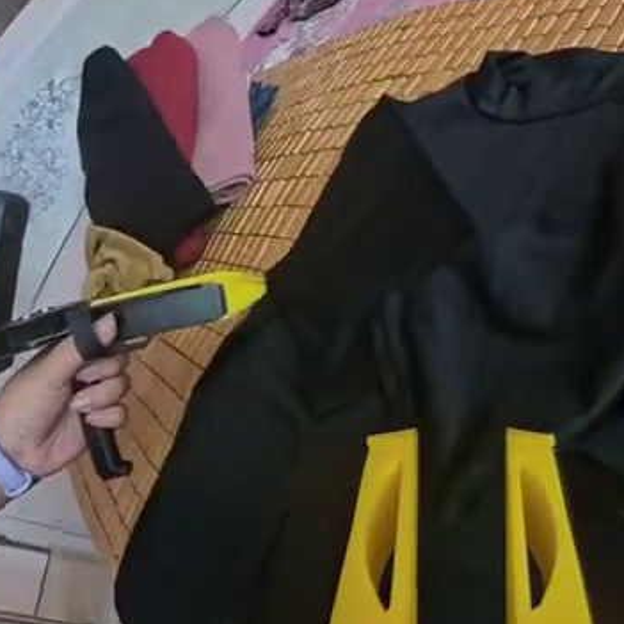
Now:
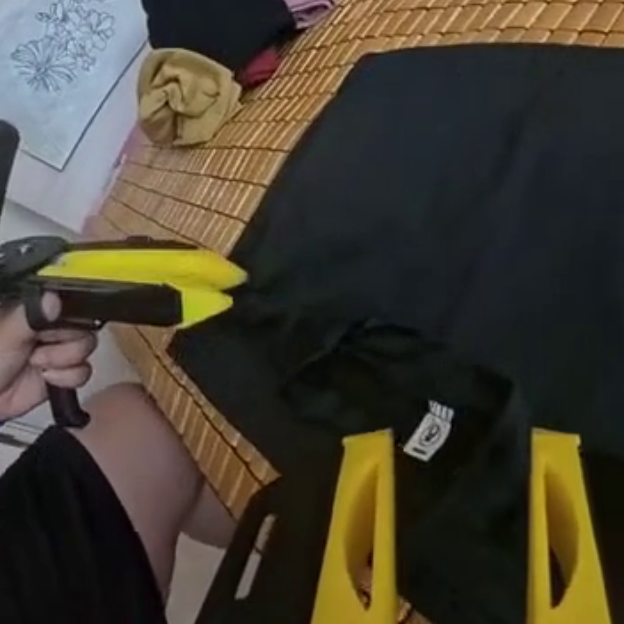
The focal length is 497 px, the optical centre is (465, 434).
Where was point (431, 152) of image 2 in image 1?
[317, 421]
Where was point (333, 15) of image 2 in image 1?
[251, 193]
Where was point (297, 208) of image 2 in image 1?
[216, 451]
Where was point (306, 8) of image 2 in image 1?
[224, 186]
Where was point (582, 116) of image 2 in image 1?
[440, 407]
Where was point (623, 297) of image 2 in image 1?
out of view
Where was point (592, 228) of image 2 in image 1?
[440, 549]
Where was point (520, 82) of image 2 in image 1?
[392, 347]
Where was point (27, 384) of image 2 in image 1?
moved
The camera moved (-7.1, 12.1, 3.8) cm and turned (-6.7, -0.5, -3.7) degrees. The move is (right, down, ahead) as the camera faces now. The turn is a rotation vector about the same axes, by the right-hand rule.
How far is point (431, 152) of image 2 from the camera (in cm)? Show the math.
Match in image 1: (317, 421)
Lens distortion: too large to triangulate
Depth: about 27.6 cm
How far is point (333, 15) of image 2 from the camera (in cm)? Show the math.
Match in image 1: (251, 193)
Lens distortion: too large to triangulate
Depth: about 43.6 cm
